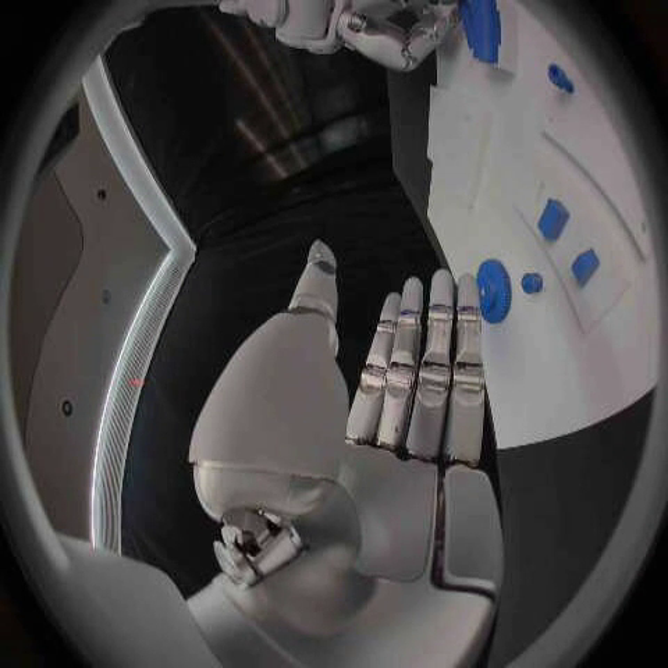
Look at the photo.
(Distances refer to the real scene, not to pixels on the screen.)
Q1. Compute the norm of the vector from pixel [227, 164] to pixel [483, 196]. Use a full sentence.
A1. The distance separating pixel [227, 164] and pixel [483, 196] is roughly 1.529m.

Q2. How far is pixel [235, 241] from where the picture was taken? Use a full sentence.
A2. From the viewpoint of this photo, pixel [235, 241] is 1.329m away.

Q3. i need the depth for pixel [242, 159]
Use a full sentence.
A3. Seen from the camera, pixel [242, 159] lies at a depth of 0.998m.

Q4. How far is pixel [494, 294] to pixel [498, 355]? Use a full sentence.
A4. As the crow flies, pixel [494, 294] to pixel [498, 355] is 0.062m.

